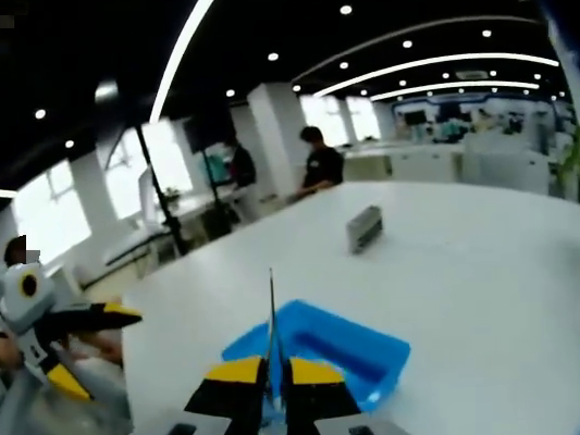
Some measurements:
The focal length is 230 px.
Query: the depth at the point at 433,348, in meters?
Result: about 0.204 m
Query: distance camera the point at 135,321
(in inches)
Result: about 7.4 in
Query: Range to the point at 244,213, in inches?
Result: about 96.4 in
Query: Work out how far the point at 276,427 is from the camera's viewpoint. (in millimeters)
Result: about 159 mm
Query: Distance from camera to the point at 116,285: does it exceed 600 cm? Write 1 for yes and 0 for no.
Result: 0
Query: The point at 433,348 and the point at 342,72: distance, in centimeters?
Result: about 508.5 cm
